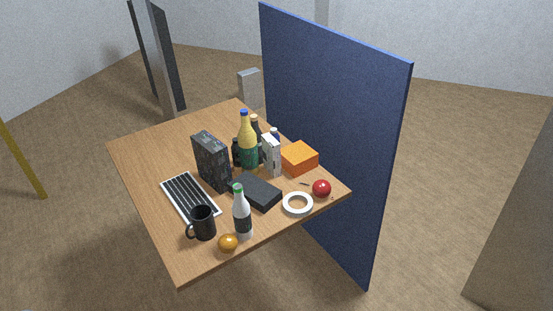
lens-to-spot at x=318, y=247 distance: 2.30 m
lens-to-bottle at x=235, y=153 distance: 1.52 m
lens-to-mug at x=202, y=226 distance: 1.21 m
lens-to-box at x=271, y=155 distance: 1.42 m
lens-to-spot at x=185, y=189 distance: 1.45 m
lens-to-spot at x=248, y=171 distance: 1.47 m
